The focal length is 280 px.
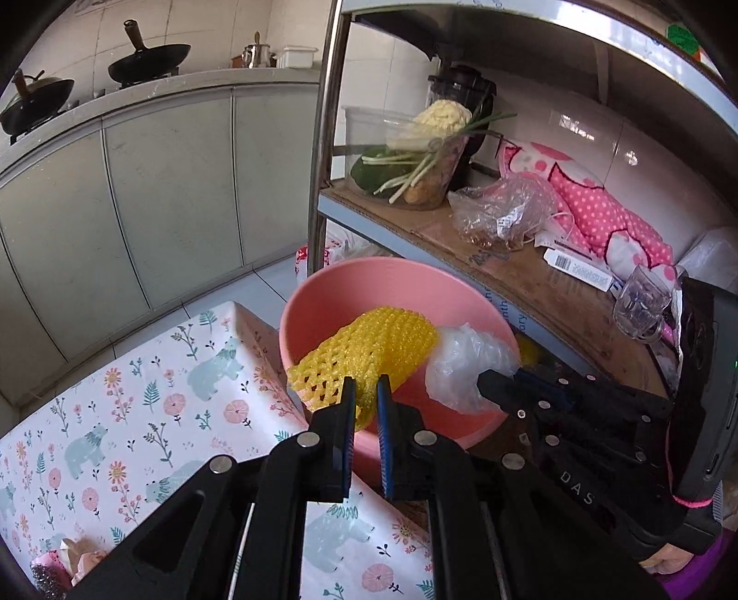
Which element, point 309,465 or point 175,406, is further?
point 175,406

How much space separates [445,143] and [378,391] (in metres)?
0.412

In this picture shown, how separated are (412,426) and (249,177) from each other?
37.83 inches

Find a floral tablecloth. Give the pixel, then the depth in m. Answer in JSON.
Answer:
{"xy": [139, 416], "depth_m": 0.177}

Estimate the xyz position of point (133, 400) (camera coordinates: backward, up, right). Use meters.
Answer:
(-0.184, -0.078, -0.212)

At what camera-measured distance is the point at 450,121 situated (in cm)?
37.0

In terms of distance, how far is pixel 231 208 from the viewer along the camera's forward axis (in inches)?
32.51

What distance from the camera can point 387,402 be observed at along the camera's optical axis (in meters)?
0.096

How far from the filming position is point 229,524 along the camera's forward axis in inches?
1.89

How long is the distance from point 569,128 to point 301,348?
69.3 centimetres

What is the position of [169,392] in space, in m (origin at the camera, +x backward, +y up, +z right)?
(-0.201, -0.070, -0.177)

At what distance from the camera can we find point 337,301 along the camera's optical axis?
311mm

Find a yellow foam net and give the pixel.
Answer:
(369, 351)

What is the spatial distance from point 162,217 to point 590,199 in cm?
107.3

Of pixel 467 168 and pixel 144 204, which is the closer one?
pixel 467 168

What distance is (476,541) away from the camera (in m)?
0.039

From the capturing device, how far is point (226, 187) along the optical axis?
764 millimetres

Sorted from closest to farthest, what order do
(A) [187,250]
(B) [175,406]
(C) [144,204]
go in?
(B) [175,406] < (C) [144,204] < (A) [187,250]

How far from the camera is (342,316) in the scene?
322 millimetres
